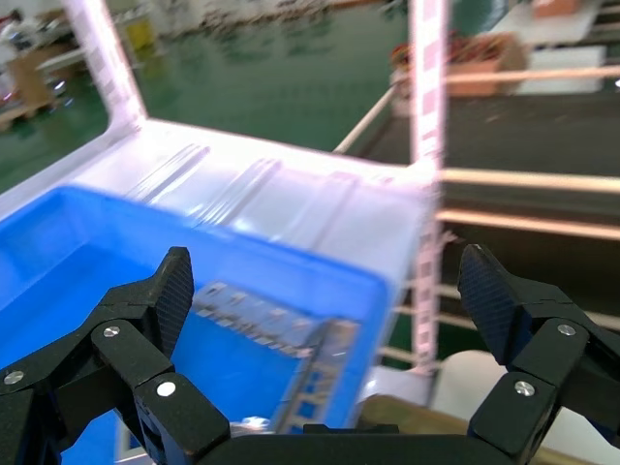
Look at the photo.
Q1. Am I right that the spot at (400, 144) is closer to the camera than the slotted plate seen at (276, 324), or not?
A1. No.

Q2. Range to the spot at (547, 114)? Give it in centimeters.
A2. Approximately 130.5 cm.

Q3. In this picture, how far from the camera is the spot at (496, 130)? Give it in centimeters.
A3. It's 126.8 cm away.

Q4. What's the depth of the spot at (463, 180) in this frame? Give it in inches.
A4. About 41.3 in from the camera.

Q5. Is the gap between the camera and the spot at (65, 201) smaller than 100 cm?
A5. Yes.

